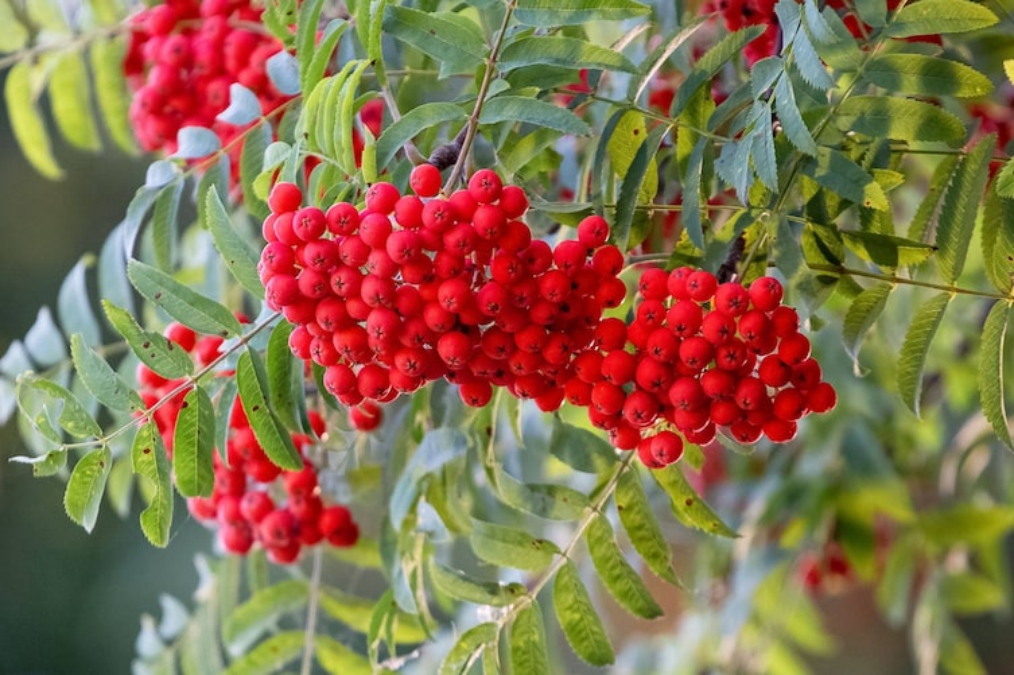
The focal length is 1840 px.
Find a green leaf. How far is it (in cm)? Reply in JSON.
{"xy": [994, 369], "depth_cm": 54.9}
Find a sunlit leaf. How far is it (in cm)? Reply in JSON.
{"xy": [581, 617], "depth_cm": 60.2}
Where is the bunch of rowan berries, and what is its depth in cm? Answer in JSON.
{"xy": [436, 291], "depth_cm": 50.6}
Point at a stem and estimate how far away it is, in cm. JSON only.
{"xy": [901, 279], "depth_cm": 55.0}
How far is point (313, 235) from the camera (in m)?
0.51
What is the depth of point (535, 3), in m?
0.55
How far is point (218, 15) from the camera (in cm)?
73.0
